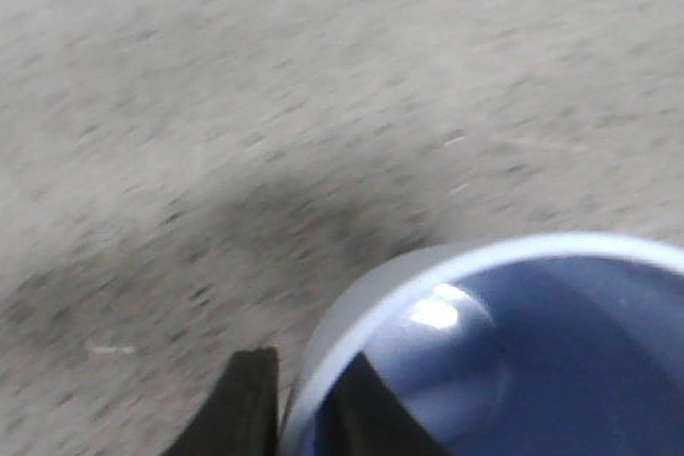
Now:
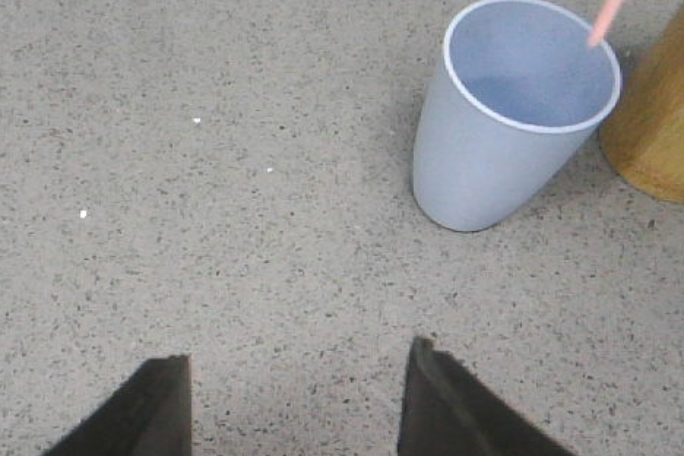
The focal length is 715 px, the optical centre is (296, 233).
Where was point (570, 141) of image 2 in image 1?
out of view
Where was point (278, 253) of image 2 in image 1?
hidden
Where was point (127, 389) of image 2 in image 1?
on the gripper
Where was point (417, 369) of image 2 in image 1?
on the gripper
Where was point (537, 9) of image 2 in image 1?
out of view
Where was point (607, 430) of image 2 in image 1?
out of view
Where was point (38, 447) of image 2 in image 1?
out of view
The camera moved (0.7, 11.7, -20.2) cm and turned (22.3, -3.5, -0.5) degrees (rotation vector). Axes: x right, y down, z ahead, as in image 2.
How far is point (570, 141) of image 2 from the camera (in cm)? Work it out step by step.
Match in image 1: out of view, so can't triangulate
Depth by eye ~ 29.9 cm
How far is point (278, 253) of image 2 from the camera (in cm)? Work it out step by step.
Match in image 1: hidden, so can't triangulate
Depth by eye ~ 37.1 cm
